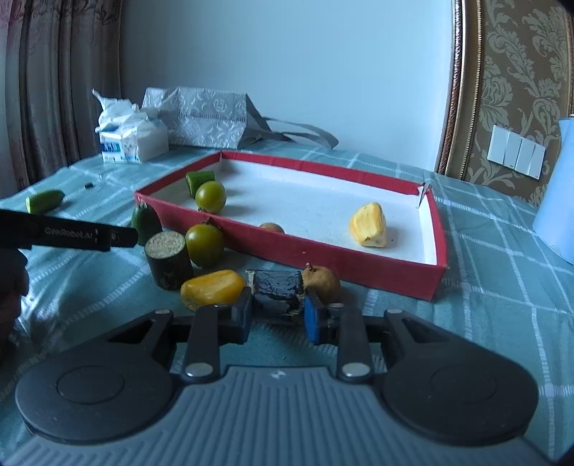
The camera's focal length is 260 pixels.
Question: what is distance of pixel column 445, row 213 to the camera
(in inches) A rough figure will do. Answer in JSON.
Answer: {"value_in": 13}

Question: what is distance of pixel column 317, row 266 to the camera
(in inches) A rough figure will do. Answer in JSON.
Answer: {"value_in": 8}

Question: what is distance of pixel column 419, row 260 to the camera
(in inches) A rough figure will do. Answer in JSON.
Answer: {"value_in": 9}

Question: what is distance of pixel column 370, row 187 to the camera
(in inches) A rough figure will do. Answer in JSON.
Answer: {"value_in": 14}

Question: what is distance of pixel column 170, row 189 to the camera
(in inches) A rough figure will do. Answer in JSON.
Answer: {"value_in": 13}

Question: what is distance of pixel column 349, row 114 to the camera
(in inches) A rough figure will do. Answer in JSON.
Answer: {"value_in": 27}

